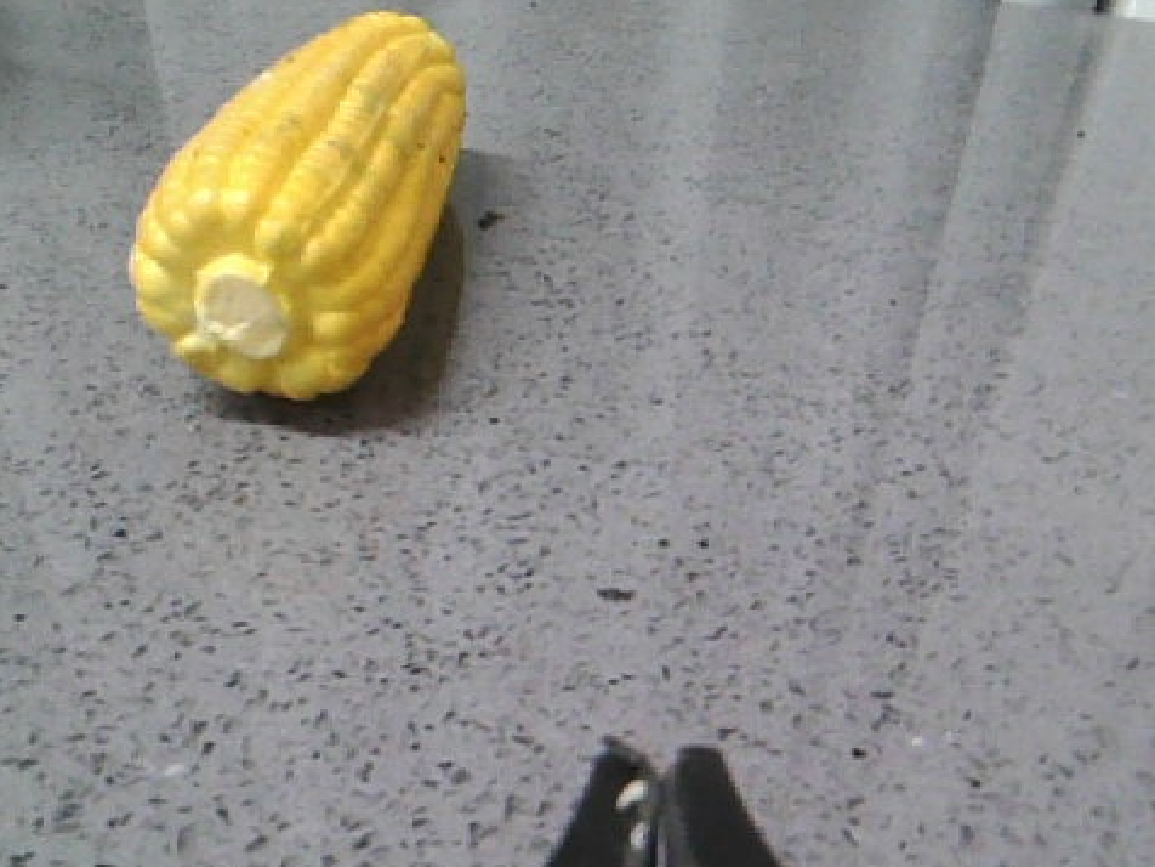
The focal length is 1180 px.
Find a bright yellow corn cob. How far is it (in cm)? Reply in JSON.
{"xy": [287, 224], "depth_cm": 21.2}
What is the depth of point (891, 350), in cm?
29.3
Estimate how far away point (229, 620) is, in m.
0.193
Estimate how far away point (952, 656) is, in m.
0.206
